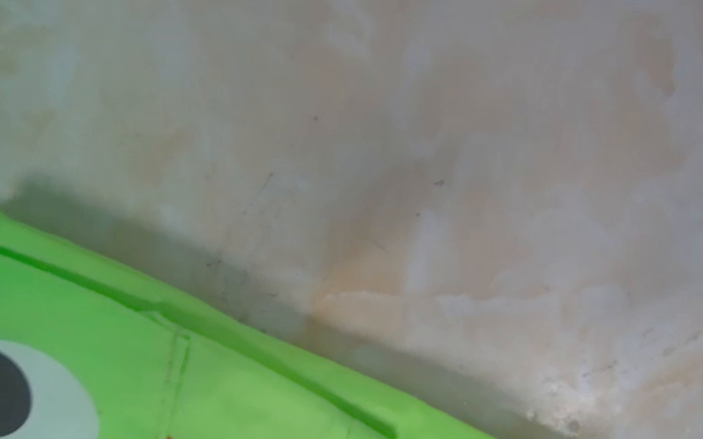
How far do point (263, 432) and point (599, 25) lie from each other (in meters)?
0.145

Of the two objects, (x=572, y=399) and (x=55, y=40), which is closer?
(x=572, y=399)

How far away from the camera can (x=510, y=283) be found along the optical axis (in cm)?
13.8

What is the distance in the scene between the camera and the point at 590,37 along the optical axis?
0.433ft

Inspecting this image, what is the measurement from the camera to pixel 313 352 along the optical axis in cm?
14.2

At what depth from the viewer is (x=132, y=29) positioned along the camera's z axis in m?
0.154

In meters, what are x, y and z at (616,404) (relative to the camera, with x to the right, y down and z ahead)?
(0.084, 0.054, 0.134)

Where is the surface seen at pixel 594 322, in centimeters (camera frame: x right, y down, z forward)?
(7.4, 3.0, 13.4)

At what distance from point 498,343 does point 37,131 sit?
0.163 meters

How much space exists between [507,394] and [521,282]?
0.035 meters

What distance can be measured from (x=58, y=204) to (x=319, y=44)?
3.96 inches

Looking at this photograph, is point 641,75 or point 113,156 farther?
point 113,156

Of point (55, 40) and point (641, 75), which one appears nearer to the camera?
point (641, 75)

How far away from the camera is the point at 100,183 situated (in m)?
0.159

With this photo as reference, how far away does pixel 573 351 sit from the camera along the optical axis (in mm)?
135

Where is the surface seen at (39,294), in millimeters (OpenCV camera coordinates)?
(-95, 22, 142)

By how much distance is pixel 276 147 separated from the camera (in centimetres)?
14.8

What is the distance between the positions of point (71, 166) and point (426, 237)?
0.389ft

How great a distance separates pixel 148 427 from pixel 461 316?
105mm

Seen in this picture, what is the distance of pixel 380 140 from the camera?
143mm

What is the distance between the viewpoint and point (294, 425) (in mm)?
135
